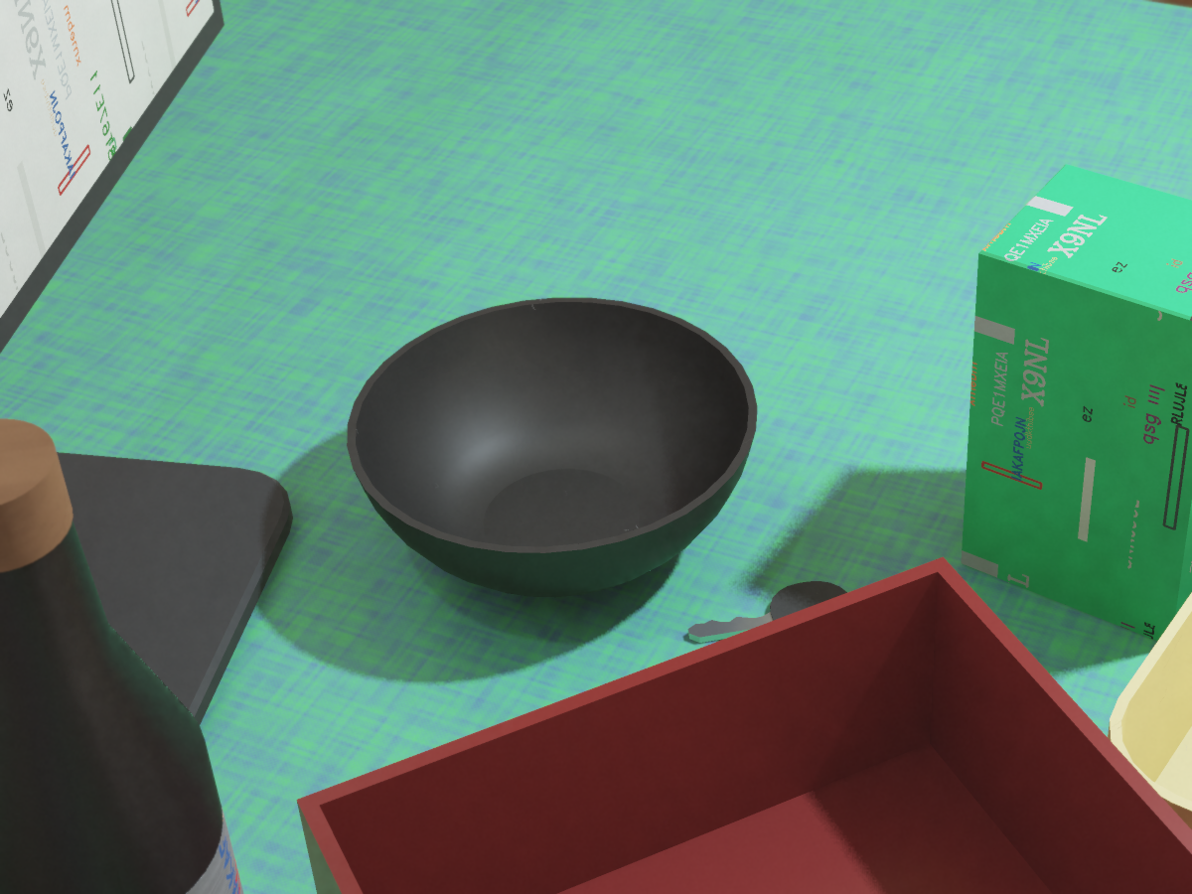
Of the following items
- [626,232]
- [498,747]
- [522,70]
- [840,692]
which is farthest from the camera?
[522,70]

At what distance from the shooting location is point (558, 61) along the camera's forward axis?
3.410 feet

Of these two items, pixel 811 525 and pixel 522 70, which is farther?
pixel 522 70

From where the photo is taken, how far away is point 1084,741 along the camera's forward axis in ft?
1.925

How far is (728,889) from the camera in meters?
0.644

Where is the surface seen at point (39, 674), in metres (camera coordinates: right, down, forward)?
(-0.119, 0.049, 0.470)

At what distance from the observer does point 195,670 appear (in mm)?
719

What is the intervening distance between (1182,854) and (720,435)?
26.0cm

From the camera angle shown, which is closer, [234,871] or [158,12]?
[234,871]

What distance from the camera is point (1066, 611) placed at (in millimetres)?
729

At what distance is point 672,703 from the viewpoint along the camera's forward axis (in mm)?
621

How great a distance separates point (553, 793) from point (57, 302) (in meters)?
0.390

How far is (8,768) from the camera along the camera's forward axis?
48.0 centimetres

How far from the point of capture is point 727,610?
740 mm

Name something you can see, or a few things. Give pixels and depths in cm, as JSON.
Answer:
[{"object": "bowl", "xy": [553, 442], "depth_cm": 80.5}]

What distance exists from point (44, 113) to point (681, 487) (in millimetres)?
254

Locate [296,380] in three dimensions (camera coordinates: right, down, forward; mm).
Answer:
(-116, -26, 856)

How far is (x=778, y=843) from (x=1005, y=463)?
0.148m
